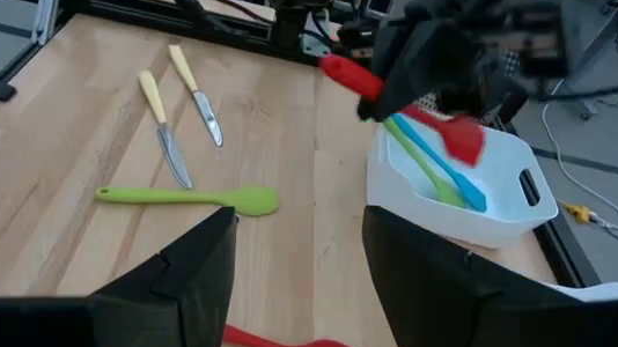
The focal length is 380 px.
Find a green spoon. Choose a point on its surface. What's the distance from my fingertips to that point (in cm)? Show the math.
Where the fingertips would meet: pixel (298, 223), depth ≈ 10.9 cm
Green spoon: pixel (254, 200), depth ≈ 43.4 cm
Ahead = object depth − fingertip depth = 43.4 − 10.9 = 32.5 cm
Right of the fingertips ≈ -1.9 cm
Down from the fingertips ≈ 2.9 cm
Total distance = √(ahead² + right² + down²) = √(32.5² + (-1.9)² + 2.9²) = 32.7 cm
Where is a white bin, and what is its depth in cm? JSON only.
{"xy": [401, 190], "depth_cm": 41.3}
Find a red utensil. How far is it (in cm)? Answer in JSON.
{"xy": [462, 133], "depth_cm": 32.0}
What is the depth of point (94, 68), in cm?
54.6
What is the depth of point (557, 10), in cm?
21.7
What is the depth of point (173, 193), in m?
0.415
